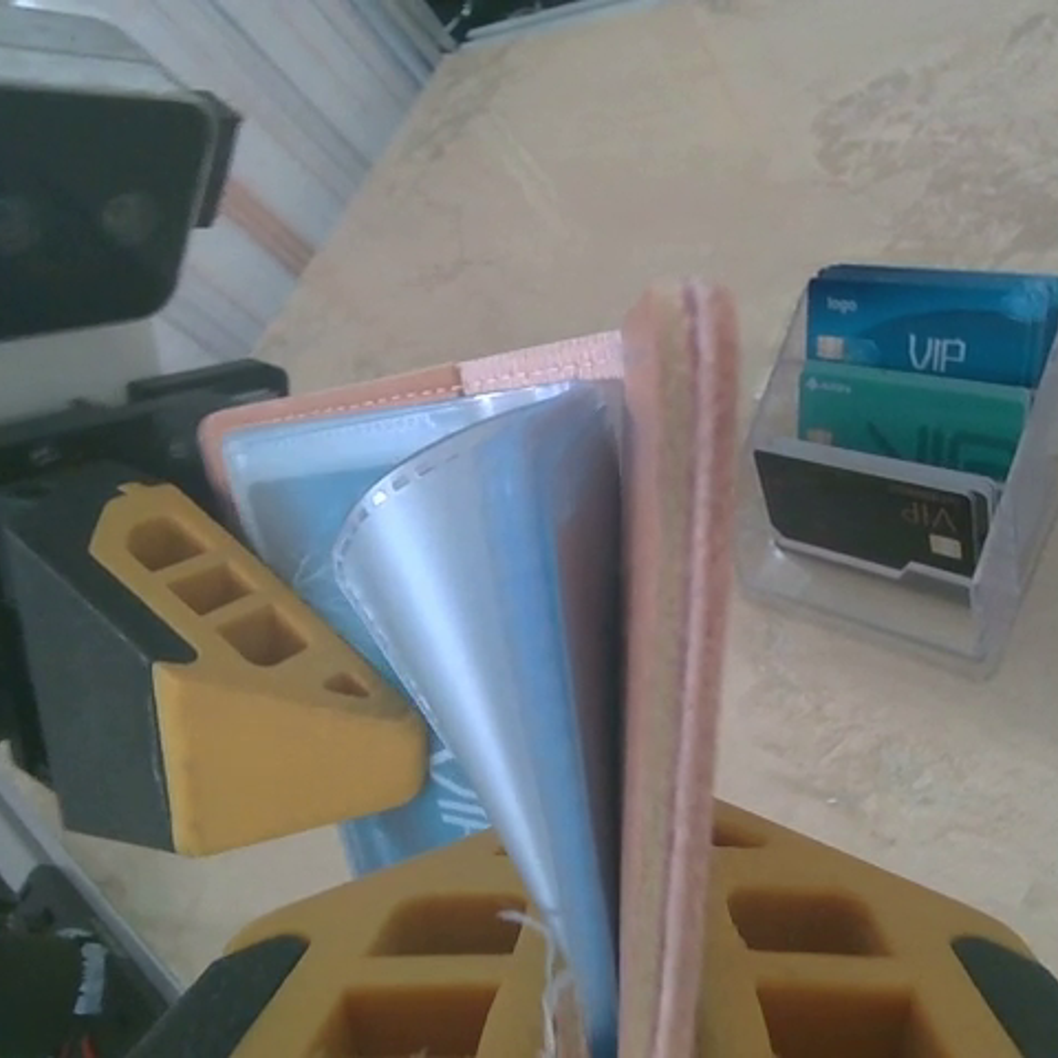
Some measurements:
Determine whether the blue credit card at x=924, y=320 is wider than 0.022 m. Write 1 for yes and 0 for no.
1

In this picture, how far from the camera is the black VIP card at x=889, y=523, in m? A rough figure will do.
About 0.31 m.

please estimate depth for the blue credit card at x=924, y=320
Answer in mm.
About 312 mm.

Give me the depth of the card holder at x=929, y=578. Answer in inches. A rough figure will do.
About 12 in.

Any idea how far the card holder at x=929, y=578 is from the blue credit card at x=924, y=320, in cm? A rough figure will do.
About 9 cm.

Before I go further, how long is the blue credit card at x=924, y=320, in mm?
About 91 mm.

